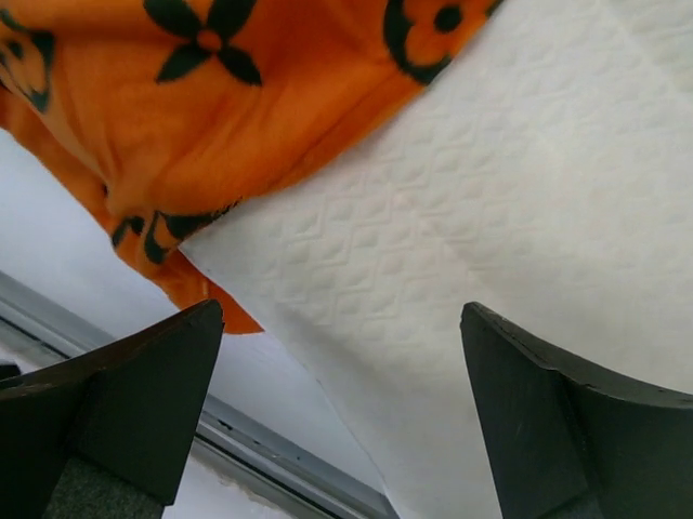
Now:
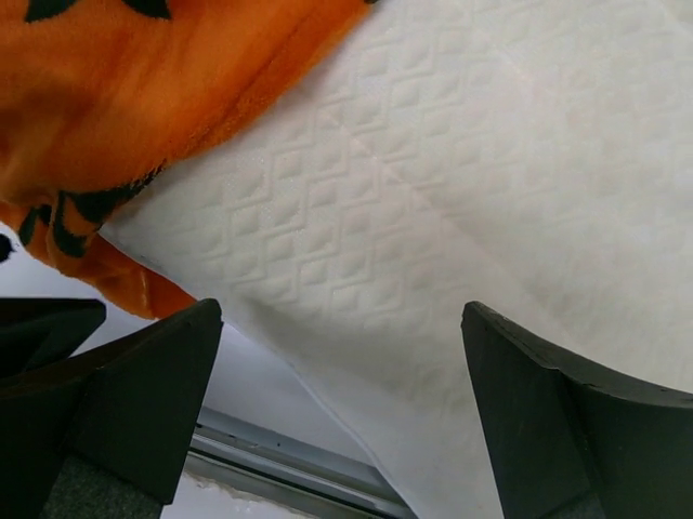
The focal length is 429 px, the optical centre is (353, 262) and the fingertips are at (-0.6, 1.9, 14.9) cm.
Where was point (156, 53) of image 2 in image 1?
[246, 112]
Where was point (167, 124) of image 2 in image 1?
[247, 168]
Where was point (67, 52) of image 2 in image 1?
[180, 107]
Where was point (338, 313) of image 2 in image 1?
[366, 342]
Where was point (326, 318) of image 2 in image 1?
[355, 345]
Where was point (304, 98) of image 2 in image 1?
[360, 157]
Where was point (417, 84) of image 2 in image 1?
[458, 154]
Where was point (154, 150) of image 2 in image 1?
[234, 188]
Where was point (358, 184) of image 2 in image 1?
[397, 232]
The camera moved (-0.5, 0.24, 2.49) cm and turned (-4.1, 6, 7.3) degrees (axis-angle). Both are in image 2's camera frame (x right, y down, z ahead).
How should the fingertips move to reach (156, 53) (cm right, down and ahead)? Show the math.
Same point in image 1: (246, 112)
Lens distortion: small
Corrected for the turn = (246, 112) rotated by (4.1, -6, -7.3) degrees = (171, 90)
Shift in y = 90 - 53 = 37 px
Pixels from centre = 90 - 262 = -172 px
Depth = (focal length · move down - pixels from centre · move ahead) / shift = (429 · 0.24 - (-172) · 2.49) / 37 = (102.96 - (-428.28)) / 37 = 531.24 / 37 = 14.4 cm
Right of the camera ≈ -6.7 cm
Down from the camera ≈ -7.2 cm
From the fingertips = (right, down, depth) - fingertips = (-6.7, -7.2, 14.4) - (-0.6, 1.9, 14.9) = (-6.1, -9.1, -0.5) cm
Between the fingers? no
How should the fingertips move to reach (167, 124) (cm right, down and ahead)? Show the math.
Same point in image 1: (247, 168)
Lens distortion: small
Corrected for the turn = (247, 168) rotated by (4.1, -6, -7.3) degrees = (182, 150)
Shift in y = 150 - 124 = 26 px
Pixels from centre = 150 - 262 = -112 px
Depth = (focal length · move down - pixels from centre · move ahead) / shift = (429 · 0.24 - (-112) · 2.49) / 26 = (102.96 - (-278.88)) / 26 = 381.84 / 26 = 14.7 cm
Right of the camera = (x - centre x) · depth / focal length = (167 - 353) · 14.7 / 429 = -6.4 cm
Down from the camera = (y - centre y) · depth / focal length = (124 - 262) · 14.7 / 429 = -4.7 cm
From the fingertips = (right, down, depth) - fingertips = (-6.4, -4.7, 14.7) - (-0.6, 1.9, 14.9) = (-5.8, -6.6, -0.2) cm
Between the fingers? no
